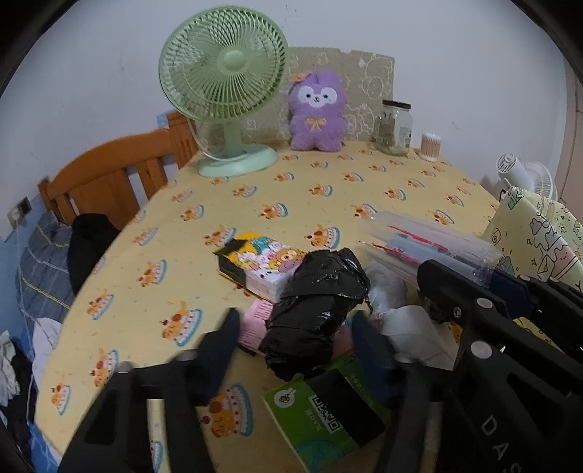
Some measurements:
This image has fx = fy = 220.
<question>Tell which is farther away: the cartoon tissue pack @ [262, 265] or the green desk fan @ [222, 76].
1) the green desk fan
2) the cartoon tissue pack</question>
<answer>1</answer>
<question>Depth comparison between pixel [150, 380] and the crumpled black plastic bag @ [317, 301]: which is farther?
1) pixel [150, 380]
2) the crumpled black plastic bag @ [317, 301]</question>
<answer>2</answer>
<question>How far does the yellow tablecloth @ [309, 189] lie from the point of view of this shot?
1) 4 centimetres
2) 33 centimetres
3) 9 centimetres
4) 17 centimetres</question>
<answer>2</answer>
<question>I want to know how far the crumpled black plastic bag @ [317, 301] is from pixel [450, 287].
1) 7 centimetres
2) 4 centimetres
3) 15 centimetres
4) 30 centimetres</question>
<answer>1</answer>
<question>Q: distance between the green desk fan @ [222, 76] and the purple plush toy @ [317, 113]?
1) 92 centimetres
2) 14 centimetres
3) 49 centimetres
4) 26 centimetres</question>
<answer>4</answer>
